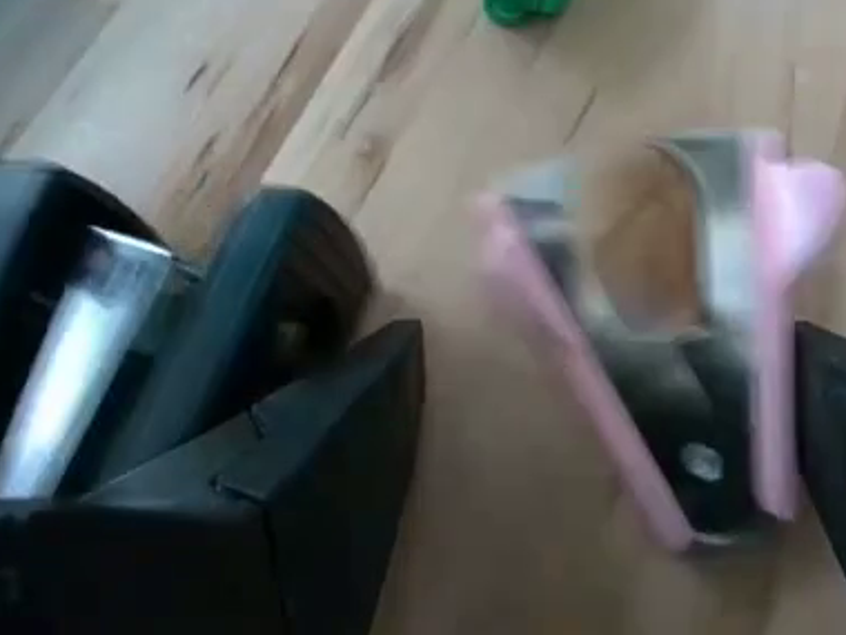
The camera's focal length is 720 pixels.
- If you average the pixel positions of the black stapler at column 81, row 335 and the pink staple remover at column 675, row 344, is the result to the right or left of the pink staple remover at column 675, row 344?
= left
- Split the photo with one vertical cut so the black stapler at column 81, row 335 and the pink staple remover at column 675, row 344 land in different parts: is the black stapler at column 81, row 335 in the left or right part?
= left
